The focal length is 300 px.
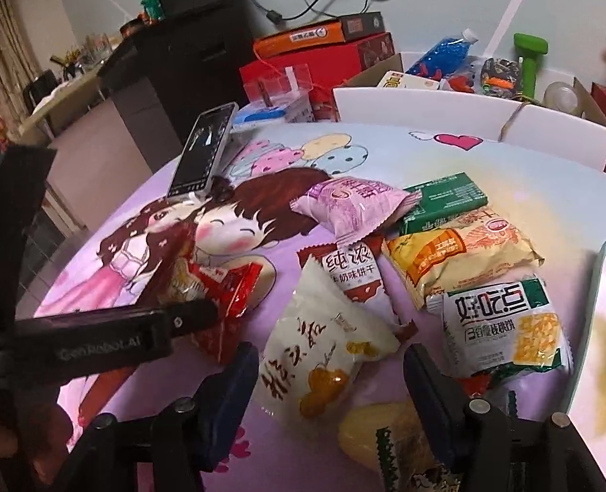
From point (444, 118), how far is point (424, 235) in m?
0.258

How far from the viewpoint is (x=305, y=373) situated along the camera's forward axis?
0.122 metres

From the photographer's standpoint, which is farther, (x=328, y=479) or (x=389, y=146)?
(x=389, y=146)

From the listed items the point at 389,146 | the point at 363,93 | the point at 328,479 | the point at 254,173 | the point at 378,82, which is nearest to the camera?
the point at 328,479

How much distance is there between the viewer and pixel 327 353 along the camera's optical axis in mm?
117

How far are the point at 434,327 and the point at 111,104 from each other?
100.5cm

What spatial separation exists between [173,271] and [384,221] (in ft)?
0.453

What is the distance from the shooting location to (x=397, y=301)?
177mm

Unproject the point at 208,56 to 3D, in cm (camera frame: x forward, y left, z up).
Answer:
(56.9, 22.9, 45.0)

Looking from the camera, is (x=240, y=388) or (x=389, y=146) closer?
(x=240, y=388)

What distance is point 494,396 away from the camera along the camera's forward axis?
0.377 feet

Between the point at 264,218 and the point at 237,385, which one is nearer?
the point at 237,385

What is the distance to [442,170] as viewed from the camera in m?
0.254

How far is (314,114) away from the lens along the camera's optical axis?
603mm

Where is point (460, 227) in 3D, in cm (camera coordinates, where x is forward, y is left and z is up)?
(15.7, -9.2, 1.2)

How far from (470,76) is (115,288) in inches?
25.75

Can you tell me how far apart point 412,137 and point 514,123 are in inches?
5.49

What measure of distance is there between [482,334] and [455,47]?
56.3 cm

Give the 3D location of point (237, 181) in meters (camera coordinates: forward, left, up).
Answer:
(0.350, 0.080, 0.079)

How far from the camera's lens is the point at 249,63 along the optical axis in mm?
646

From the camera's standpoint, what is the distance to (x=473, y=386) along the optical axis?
109 millimetres

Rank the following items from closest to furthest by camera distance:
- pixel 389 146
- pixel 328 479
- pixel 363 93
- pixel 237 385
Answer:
pixel 237 385 < pixel 328 479 < pixel 389 146 < pixel 363 93

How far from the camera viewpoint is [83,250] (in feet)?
1.236
